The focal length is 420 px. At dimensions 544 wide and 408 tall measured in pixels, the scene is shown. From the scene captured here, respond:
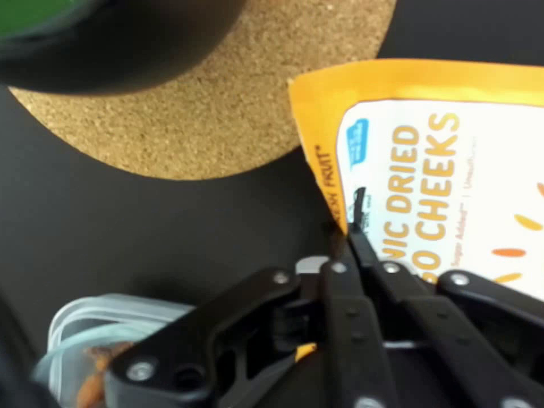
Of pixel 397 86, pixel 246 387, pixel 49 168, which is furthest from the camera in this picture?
pixel 49 168

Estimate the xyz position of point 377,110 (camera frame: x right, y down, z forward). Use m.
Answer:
(0.044, -0.039, 0.175)

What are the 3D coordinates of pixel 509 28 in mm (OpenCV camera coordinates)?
(104, -77, 185)

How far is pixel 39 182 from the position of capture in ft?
0.694

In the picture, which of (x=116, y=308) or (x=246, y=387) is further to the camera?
(x=116, y=308)

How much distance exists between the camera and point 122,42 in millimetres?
91

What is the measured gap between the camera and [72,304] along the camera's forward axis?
22.4 cm

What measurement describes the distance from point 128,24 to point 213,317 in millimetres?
69

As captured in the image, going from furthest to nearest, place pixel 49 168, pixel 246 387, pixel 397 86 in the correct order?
pixel 49 168, pixel 397 86, pixel 246 387

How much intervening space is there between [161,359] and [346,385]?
0.039 metres

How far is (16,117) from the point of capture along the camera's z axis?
0.203 metres

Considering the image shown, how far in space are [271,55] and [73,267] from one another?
152 millimetres

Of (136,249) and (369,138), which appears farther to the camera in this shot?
(136,249)

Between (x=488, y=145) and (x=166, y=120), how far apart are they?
0.471 ft

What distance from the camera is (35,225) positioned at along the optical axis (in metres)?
0.218

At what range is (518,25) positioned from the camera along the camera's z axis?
0.184m

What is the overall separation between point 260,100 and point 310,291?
0.101 meters

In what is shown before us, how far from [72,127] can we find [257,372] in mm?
152

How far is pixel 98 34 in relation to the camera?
83 millimetres

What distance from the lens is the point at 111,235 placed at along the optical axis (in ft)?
0.717

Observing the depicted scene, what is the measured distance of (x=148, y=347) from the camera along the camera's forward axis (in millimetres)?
91

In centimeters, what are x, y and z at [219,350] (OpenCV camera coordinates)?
(-1.2, 3.4, 9.5)

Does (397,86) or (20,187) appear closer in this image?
(397,86)
